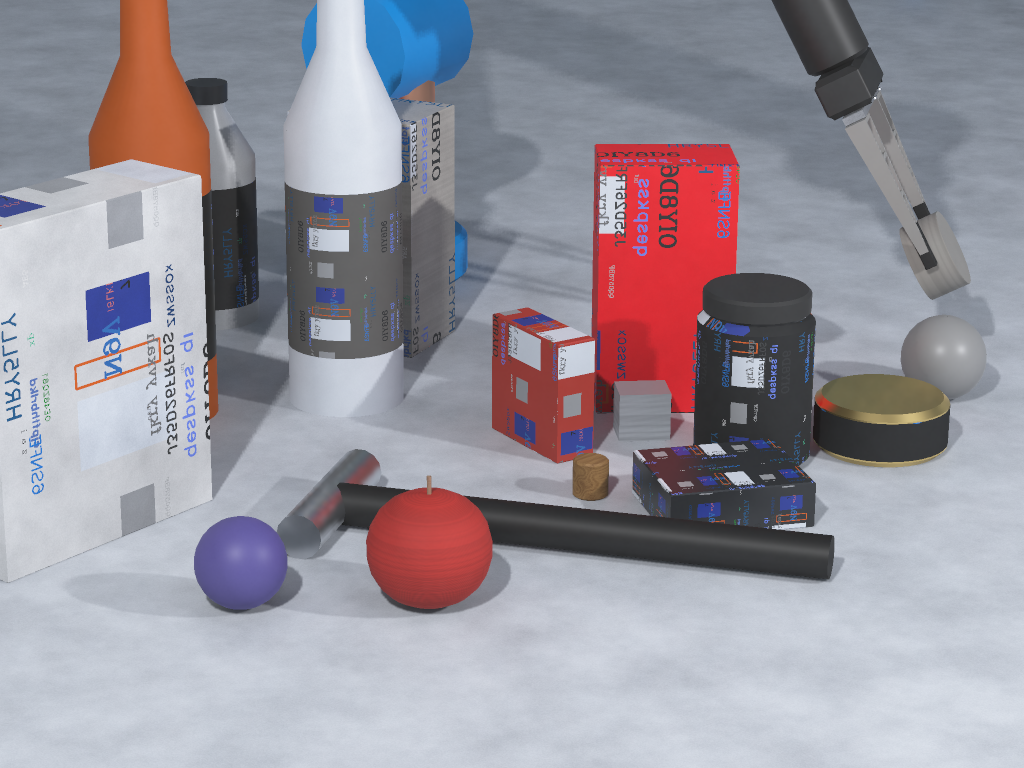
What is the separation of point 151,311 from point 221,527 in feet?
0.515

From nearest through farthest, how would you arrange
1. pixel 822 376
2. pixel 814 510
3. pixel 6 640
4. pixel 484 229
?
1. pixel 6 640
2. pixel 814 510
3. pixel 822 376
4. pixel 484 229

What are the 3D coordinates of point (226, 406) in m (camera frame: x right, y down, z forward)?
(-0.189, 0.015, 1.710)

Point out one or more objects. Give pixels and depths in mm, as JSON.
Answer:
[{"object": "jar", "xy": [755, 362], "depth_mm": 1563}, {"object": "cylinder", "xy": [590, 476], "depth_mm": 1549}]

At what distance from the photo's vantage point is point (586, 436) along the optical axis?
162.0cm

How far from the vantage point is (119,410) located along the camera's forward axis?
147.4 cm

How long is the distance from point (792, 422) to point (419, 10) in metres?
0.501

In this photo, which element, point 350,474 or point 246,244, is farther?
point 246,244

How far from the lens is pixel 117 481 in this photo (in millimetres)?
1484

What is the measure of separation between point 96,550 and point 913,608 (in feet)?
1.516

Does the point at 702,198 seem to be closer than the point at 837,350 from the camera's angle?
Yes

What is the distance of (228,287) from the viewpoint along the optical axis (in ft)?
6.085

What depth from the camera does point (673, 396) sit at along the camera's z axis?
1699 millimetres

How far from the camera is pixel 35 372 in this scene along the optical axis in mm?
1416

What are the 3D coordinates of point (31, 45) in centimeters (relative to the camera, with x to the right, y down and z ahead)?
(-51.8, -36.5, 279.0)

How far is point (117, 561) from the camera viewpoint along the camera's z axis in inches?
57.65

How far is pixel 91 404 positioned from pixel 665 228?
1.340 ft

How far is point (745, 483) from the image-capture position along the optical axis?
1.506 metres
